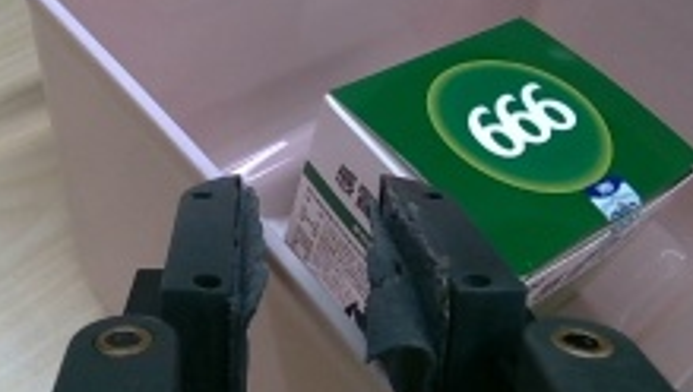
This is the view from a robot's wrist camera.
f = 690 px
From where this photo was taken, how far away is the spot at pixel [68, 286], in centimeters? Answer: Approximately 22.4 centimeters
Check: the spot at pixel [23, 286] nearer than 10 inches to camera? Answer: Yes
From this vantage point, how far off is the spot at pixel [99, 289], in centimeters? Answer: Approximately 21.4 centimeters
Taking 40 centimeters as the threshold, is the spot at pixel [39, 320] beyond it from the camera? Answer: No
